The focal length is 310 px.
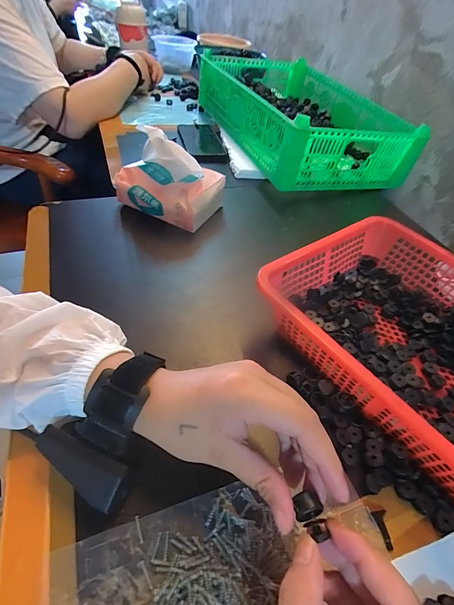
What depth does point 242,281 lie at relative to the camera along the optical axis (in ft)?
1.284

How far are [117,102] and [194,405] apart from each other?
28.77 inches

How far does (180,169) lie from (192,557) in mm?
402

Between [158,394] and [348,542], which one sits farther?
[158,394]

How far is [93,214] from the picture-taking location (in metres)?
0.458

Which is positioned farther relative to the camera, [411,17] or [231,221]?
[411,17]

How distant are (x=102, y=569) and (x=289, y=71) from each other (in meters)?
1.020

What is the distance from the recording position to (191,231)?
1.466 feet

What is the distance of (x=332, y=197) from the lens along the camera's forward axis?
58.0cm

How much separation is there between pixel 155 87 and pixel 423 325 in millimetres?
937

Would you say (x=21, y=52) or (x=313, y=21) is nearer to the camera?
(x=21, y=52)

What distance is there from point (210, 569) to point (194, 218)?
37.3 cm

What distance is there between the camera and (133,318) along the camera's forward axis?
342 mm

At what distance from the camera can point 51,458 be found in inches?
8.36

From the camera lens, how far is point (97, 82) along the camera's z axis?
2.116 ft

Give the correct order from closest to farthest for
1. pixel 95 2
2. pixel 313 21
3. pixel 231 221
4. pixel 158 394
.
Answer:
1. pixel 158 394
2. pixel 231 221
3. pixel 313 21
4. pixel 95 2

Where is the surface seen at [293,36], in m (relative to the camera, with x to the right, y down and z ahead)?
(0.205, -0.818, 0.956)

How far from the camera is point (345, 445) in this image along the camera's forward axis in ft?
0.847

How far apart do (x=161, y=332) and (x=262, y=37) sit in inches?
48.02

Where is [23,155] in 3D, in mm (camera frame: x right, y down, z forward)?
(-432, -313, 662)

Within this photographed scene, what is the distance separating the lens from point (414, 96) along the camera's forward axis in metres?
0.627

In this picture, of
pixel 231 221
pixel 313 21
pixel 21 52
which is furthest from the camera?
pixel 313 21

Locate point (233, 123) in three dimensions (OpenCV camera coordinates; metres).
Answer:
(0.014, -0.379, 0.659)
